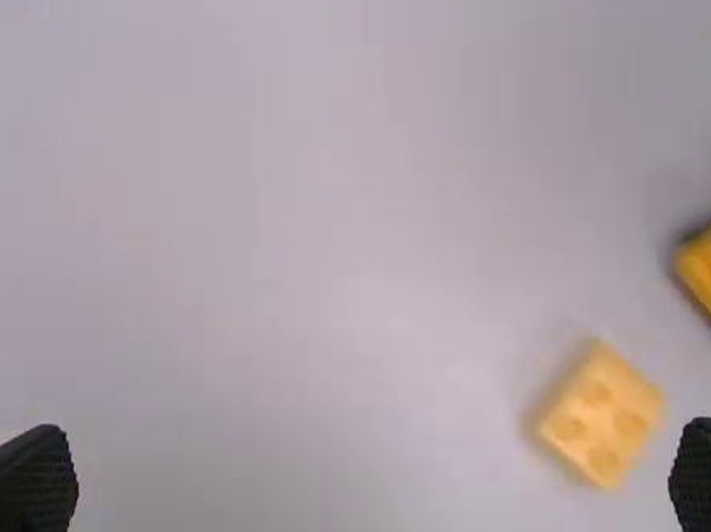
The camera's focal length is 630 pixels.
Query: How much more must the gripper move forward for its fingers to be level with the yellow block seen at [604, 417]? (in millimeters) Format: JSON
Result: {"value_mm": 100}
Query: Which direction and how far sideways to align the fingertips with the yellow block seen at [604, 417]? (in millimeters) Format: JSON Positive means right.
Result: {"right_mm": 82}
